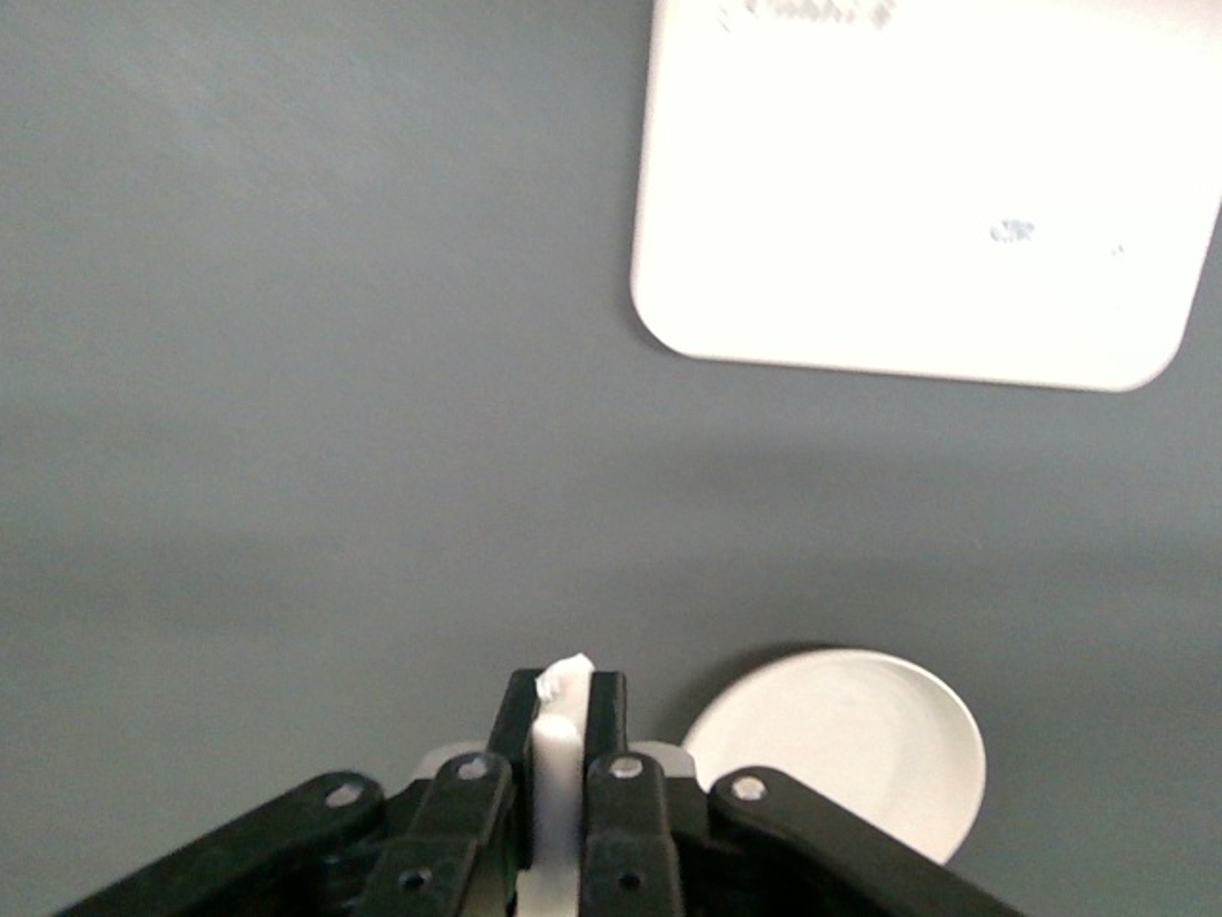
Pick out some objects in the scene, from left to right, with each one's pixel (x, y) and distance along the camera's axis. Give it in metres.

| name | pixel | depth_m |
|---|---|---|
| white round lid | [886, 740] | 0.473 |
| white plastic board | [1018, 191] | 0.387 |

